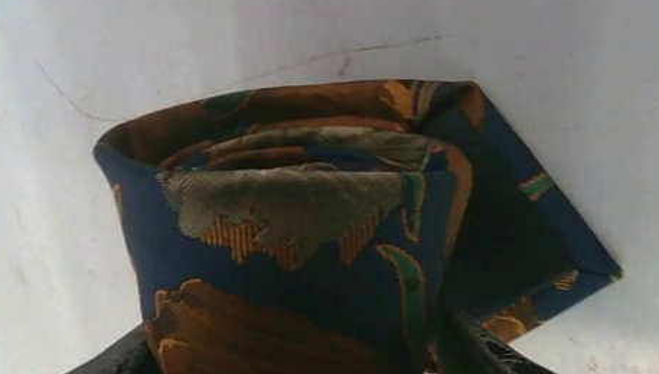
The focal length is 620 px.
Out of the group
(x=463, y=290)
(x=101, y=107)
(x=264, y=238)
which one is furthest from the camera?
(x=101, y=107)

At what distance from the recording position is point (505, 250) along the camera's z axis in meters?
0.152

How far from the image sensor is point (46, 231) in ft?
0.886

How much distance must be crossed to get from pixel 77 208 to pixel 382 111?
0.511 feet

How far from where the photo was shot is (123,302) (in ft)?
0.825

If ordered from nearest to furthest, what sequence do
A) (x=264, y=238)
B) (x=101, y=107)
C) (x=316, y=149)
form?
(x=264, y=238)
(x=316, y=149)
(x=101, y=107)

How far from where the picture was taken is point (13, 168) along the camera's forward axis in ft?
0.893

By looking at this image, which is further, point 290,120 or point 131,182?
point 290,120

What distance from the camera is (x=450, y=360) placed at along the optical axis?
13.2 cm

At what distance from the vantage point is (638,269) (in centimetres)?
14.1

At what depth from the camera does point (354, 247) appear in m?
0.098

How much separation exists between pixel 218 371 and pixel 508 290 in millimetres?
82

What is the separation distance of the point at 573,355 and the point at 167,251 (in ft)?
0.356

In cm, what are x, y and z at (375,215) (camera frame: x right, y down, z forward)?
(0.7, 0.5, 9.8)

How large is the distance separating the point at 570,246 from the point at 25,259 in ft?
0.804

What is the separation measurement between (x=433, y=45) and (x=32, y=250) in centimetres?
21.3

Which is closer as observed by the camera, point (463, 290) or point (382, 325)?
point (382, 325)

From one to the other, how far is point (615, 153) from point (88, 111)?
7.17 inches

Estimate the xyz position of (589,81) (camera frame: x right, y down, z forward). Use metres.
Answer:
(0.057, -0.023, 0.139)

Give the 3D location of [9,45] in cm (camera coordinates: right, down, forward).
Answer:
(-12.8, -5.6, 25.1)

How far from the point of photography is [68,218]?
0.259 m

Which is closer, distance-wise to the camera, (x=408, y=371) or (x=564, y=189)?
(x=408, y=371)

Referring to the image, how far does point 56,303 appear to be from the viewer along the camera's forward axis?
0.280 meters
